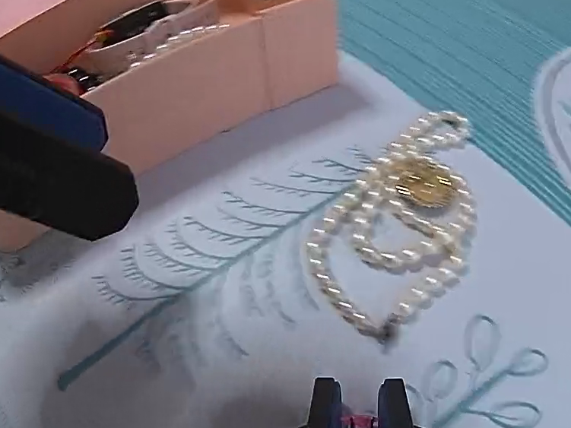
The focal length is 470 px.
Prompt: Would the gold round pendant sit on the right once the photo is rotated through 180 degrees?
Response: no

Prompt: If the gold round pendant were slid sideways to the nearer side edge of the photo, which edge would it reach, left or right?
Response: right

